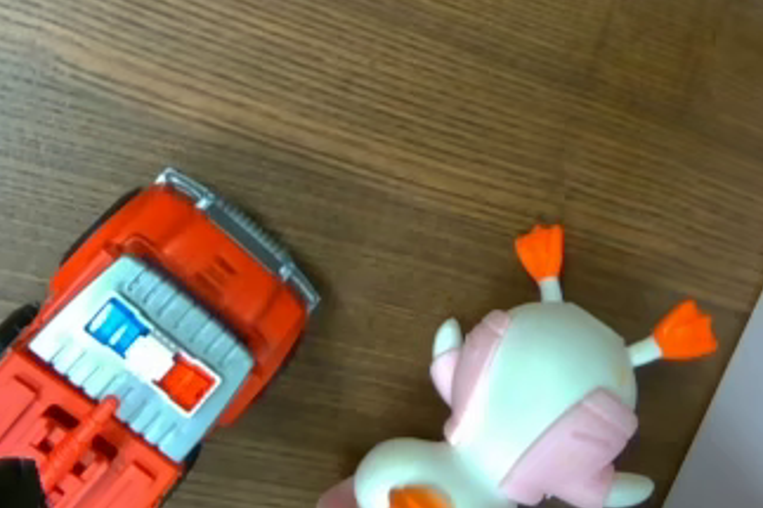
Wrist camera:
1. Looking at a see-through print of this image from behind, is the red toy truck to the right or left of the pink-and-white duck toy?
right
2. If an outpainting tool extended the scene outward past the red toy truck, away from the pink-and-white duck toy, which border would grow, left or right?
left
